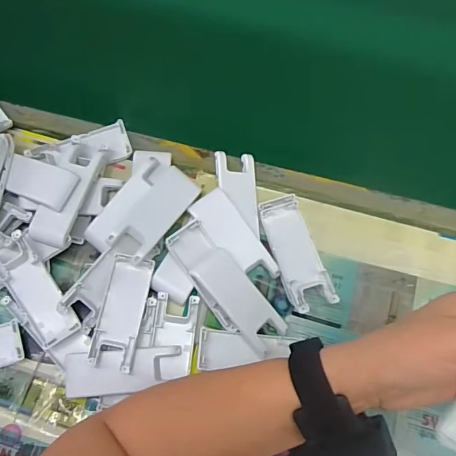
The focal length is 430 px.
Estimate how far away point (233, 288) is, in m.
0.386
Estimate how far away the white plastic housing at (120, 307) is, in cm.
38.9
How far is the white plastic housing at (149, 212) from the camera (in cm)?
40.5
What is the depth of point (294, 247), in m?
0.407
